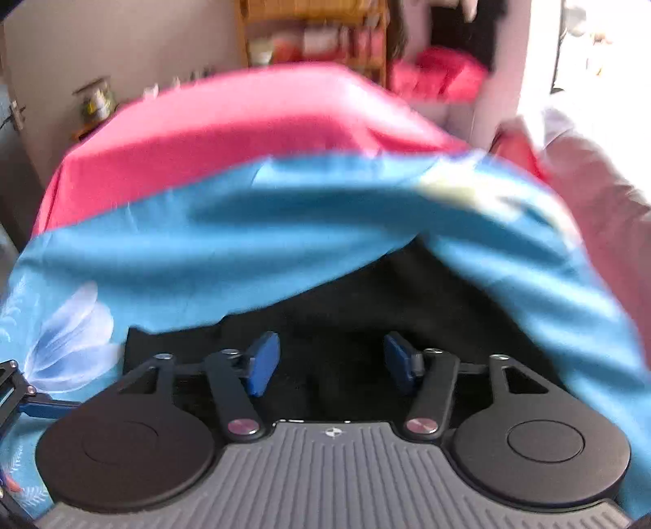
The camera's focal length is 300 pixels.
Question: Let me check the distance from the spot at pixel (490, 102) to the spot at pixel (192, 222). Measure in cm.
Answer: 180.4

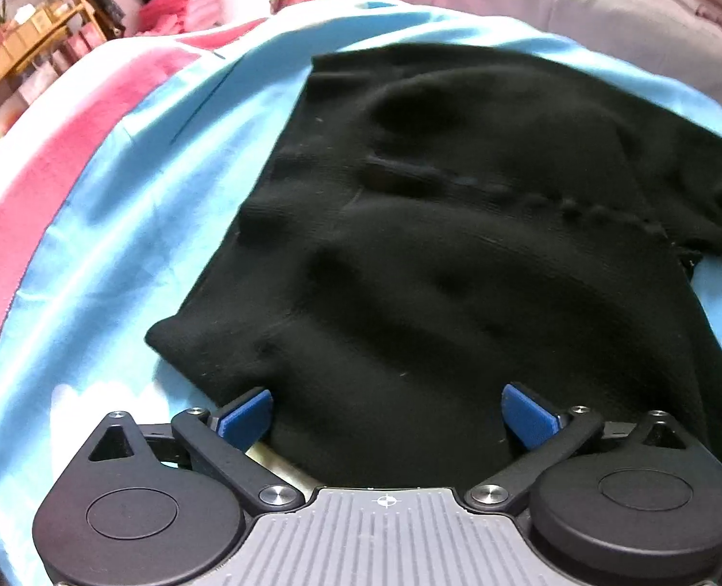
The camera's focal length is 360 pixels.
Question: Let me check the distance from the spot at pixel (174, 258) to the spot at pixel (314, 475). Measure in cm.
Answer: 14.0

